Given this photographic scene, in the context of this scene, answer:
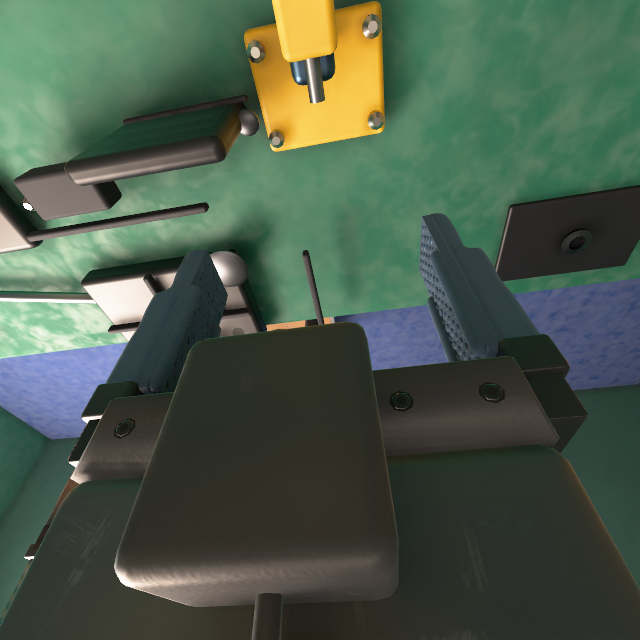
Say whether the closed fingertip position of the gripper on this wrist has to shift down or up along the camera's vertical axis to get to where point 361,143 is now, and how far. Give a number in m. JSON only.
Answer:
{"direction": "up", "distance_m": 0.164}

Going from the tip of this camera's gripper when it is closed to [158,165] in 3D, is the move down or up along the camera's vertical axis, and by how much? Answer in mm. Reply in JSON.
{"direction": "up", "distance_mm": 90}

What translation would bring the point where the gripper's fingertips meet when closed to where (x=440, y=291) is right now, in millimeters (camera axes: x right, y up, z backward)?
(47, -18, 31)

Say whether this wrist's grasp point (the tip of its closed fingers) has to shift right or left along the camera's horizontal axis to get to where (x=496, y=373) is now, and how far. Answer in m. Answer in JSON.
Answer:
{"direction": "right", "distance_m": 0.038}

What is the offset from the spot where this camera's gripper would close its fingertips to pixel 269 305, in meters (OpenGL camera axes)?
(-0.078, -0.006, -0.371)

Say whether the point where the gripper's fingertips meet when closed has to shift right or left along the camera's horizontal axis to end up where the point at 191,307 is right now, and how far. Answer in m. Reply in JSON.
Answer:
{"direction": "left", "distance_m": 0.046}

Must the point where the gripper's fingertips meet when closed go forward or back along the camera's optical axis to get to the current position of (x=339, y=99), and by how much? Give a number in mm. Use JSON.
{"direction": "forward", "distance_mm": 165}

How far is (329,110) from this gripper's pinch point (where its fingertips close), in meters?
0.24

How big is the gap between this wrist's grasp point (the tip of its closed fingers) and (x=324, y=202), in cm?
28.1

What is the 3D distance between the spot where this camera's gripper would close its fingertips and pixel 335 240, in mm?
303

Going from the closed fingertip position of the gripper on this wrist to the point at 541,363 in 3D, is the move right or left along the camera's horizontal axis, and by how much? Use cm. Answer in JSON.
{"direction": "right", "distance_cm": 5.4}

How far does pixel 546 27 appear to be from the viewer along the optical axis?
0.986ft

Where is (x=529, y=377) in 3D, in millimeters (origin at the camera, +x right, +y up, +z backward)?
(49, -14, -79)

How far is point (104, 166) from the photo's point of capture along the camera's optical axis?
10.08 inches

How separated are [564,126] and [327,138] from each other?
25.3 centimetres

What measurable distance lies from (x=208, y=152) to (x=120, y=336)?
441 millimetres

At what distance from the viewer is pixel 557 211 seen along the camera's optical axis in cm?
41.3

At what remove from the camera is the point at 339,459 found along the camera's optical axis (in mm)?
40

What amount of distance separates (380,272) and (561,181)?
0.24 m

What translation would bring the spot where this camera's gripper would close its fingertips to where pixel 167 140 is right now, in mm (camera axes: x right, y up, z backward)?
(-115, 109, -100)
